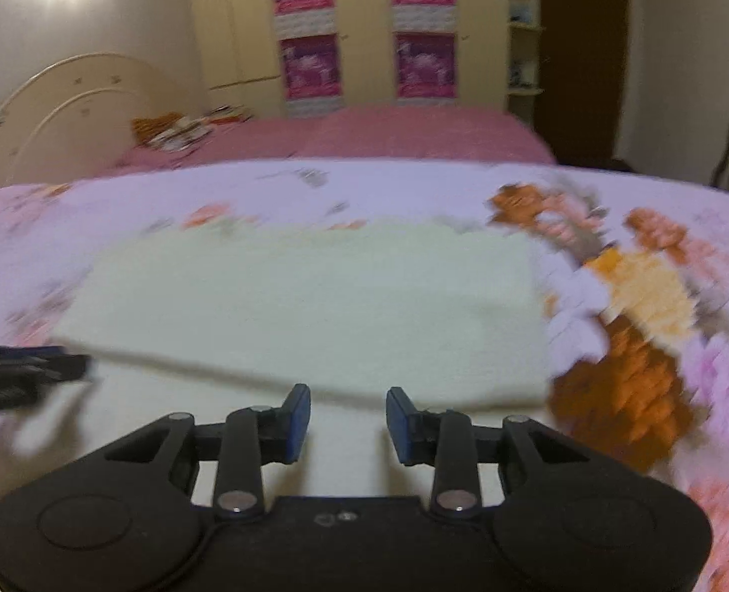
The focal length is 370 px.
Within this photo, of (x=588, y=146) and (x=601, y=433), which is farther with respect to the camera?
(x=588, y=146)

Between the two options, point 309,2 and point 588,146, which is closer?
point 309,2

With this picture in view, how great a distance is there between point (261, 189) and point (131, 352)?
25.9 cm

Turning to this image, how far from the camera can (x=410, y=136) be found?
1.378m

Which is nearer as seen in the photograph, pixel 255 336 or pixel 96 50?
pixel 255 336

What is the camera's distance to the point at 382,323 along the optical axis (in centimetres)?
23.7

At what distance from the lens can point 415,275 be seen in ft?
0.894

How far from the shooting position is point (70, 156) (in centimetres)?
116.6

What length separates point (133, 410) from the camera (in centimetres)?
19.4

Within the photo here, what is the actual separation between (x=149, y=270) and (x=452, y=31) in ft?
7.995

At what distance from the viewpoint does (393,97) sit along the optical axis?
2.250 m

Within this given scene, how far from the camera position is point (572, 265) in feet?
0.936

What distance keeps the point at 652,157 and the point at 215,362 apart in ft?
10.926

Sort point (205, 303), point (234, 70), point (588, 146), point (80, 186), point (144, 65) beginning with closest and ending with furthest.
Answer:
point (205, 303) → point (80, 186) → point (144, 65) → point (234, 70) → point (588, 146)

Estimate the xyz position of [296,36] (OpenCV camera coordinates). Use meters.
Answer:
(-0.427, -1.717, 2.000)

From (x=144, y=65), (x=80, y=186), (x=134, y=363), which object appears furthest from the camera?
(x=144, y=65)

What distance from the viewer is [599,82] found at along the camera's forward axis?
224.5 centimetres

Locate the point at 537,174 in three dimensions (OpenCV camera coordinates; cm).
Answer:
(22.3, -15.6, 42.5)

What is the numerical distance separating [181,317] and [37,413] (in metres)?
0.144

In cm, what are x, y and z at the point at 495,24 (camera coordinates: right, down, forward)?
(86.3, -175.7, 183.0)

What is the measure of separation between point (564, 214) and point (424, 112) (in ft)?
5.255

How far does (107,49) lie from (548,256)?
2115mm

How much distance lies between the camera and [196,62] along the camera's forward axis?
2.045 m
